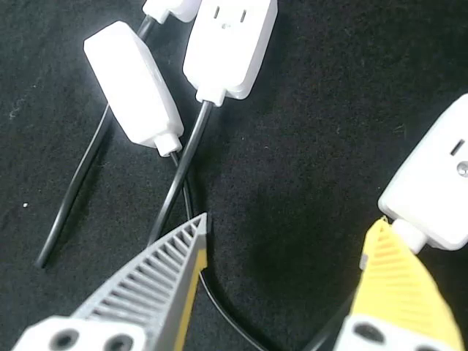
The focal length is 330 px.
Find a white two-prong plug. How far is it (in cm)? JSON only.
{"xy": [134, 87], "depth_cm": 13.8}
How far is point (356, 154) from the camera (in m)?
0.14
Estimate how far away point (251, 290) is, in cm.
14.1
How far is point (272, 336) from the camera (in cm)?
13.6
